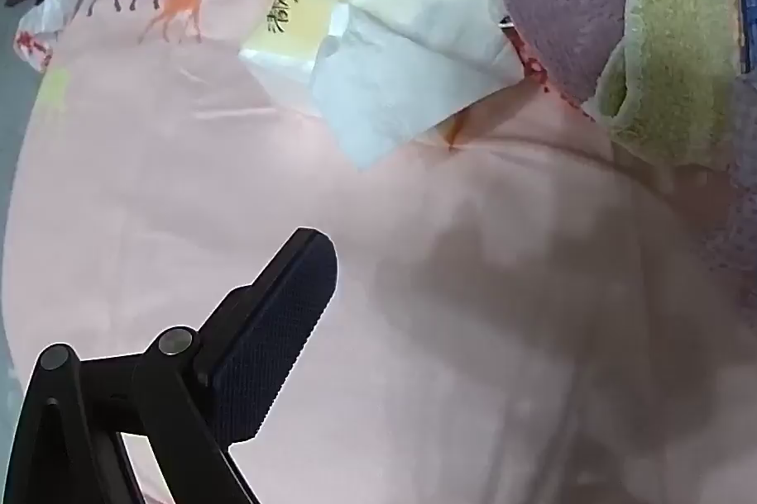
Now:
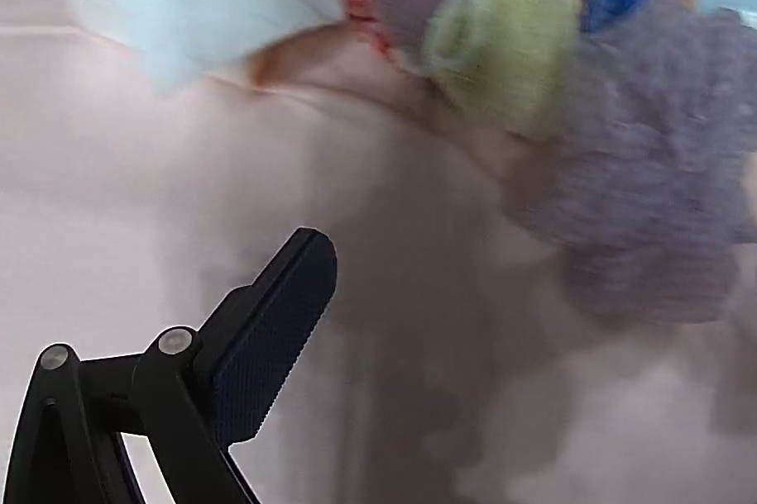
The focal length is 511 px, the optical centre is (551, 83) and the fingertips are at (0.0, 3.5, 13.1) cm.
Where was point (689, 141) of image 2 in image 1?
out of view
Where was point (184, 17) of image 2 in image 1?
[373, 101]
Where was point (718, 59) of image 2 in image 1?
out of view
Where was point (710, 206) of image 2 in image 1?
out of view
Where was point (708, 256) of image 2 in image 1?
out of view
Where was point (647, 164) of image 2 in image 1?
out of view
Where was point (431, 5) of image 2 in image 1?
[594, 64]
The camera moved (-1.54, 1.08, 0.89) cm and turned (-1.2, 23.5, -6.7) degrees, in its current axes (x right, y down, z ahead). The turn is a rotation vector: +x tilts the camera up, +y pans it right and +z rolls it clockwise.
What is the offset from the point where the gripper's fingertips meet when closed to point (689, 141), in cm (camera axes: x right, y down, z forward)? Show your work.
Same point in image 1: out of view, so can't triangulate
Depth ≈ 13.4 cm
Right of the camera = (x - centre x) × depth / focal length = (689 - 551) × 13.4 / 511 = 3.6 cm
Down from the camera = (y - centre y) × depth / focal length = (141 - 83) × 13.4 / 511 = 1.5 cm
From the fingertips = (right, down, depth) - fingertips = (3.6, 1.5, 13.4) - (0.0, 3.5, 13.1) = (3.6, -2.0, 0.3) cm
Would the fingertips close on that exact spot? maybe
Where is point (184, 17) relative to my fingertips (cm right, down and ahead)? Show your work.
Same point in image 1: (373, 101)
Lens distortion: too large to triangulate
Depth ≈ 11.2 cm
Right of the camera ≈ -10.0 cm
Down from the camera ≈ -1.8 cm
From the fingertips = (right, down, depth) - fingertips = (-10.0, -1.8, 11.2) - (0.0, 3.5, 13.1) = (-10.0, -5.3, -1.9) cm
Would the fingertips close on that exact spot? no
